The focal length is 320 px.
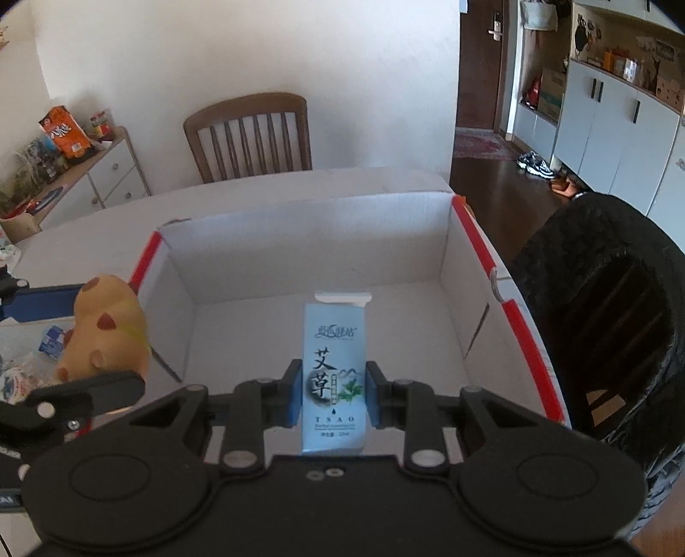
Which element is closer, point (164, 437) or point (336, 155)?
point (164, 437)

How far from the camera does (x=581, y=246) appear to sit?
0.447 metres

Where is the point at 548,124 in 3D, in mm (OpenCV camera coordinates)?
(1637, -1293, 1798)

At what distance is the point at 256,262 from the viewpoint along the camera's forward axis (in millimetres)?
300

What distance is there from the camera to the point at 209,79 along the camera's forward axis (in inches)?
34.48

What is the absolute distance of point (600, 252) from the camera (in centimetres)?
40.2

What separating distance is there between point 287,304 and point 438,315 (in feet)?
0.503

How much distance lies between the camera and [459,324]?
0.275 meters

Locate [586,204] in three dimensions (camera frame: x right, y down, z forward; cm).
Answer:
(46.2, -16.2, 43.8)

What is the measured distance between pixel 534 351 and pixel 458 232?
0.431ft

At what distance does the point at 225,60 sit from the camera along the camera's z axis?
0.830m

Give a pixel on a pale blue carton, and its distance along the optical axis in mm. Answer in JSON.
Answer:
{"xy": [334, 372], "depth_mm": 133}

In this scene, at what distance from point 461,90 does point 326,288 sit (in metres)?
2.867

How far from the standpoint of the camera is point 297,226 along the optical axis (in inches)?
10.80

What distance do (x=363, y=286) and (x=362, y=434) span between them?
219mm

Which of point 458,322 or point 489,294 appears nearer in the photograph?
point 489,294

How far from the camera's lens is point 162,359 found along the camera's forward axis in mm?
245

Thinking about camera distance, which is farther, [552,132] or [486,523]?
[552,132]
